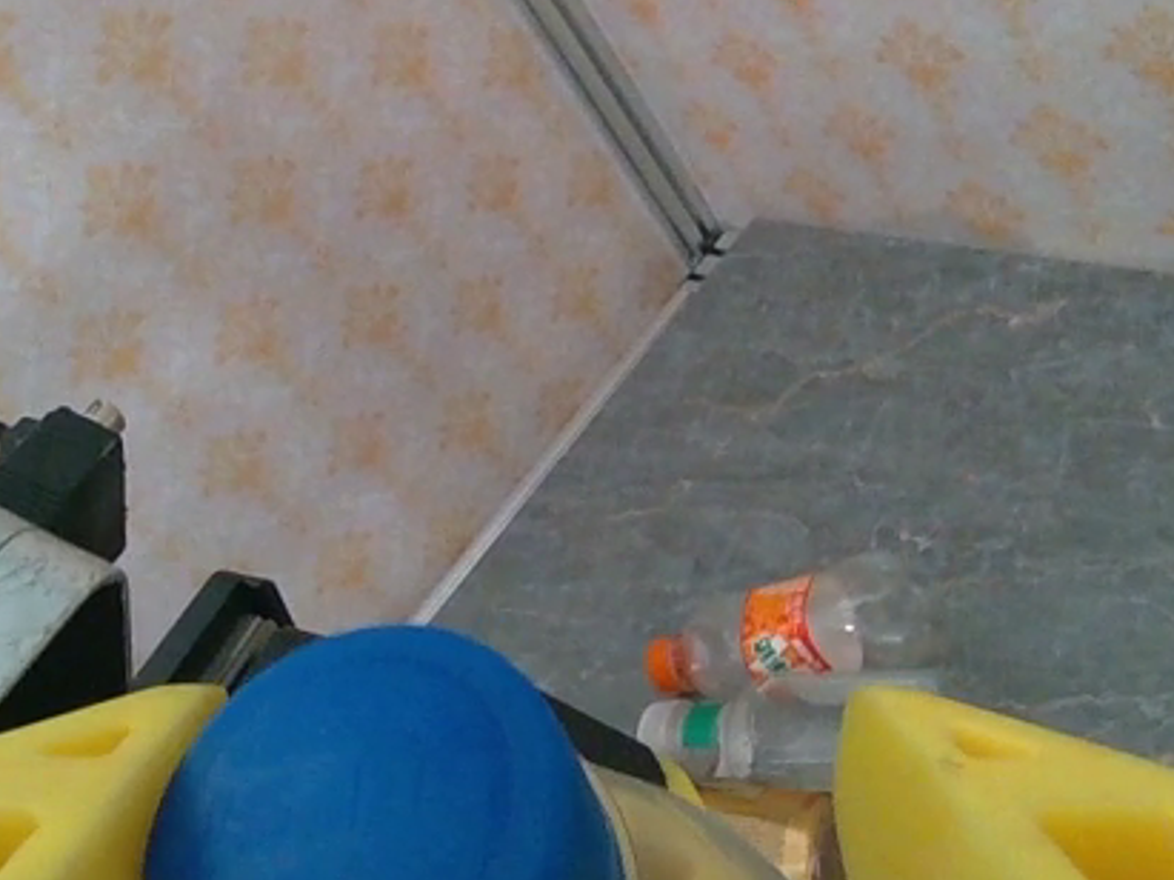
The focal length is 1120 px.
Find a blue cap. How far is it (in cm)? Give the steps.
Pixel: (381, 838)
Edges: (155, 818), (604, 818)
Size in pixels = 604 - 155 = 449 px
Actual size: about 3.1 cm
Depth = focal length * actual size / size in pixels = 1120 * 3.1 / 449 = 7.7 cm
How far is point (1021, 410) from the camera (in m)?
0.641
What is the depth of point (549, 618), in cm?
73.2
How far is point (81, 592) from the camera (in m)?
0.102
